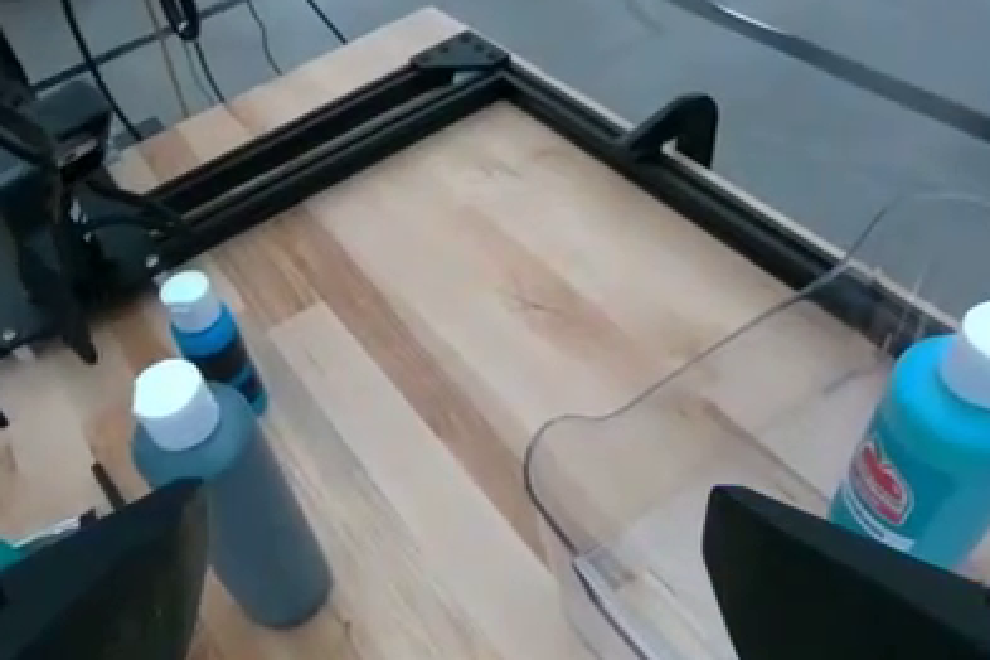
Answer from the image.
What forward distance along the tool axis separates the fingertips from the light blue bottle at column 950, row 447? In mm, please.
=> 139 mm.
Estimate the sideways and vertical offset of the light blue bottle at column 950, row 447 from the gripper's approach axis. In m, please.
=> Right 0.170 m, down 0.056 m.
